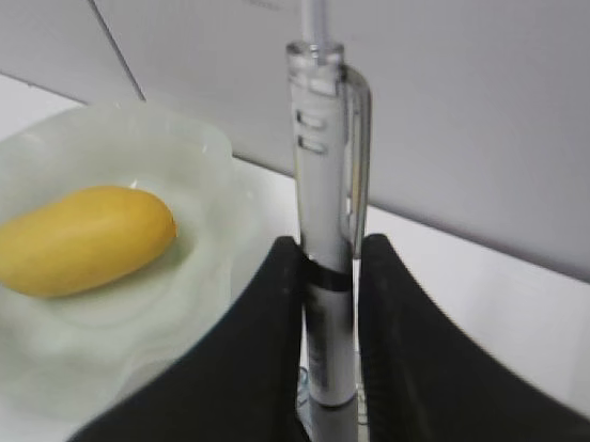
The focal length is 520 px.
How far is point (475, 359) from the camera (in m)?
0.072
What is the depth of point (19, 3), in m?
0.368
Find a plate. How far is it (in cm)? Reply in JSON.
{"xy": [71, 353], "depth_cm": 32.6}
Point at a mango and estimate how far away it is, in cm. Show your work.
Position in the image: (102, 233)
Edge pixels: (64, 197), (98, 285)
Size in the image = √((98 - 64)² + (285 - 197)²) = 94 px
True size ≈ 6.0 cm
Distance = focal length × true size / size in the image = 520 × 6.0 / 94 = 33.2 cm
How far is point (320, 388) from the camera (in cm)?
12.1
